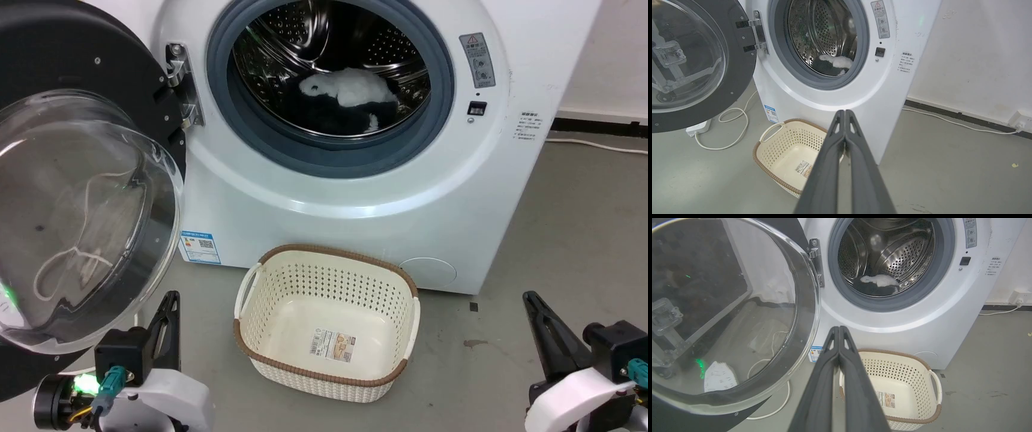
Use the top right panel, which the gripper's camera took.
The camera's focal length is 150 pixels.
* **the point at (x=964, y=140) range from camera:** 77.7 cm
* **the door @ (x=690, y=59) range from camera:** 33.2 cm
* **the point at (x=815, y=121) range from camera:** 62.1 cm
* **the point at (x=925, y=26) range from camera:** 29.1 cm
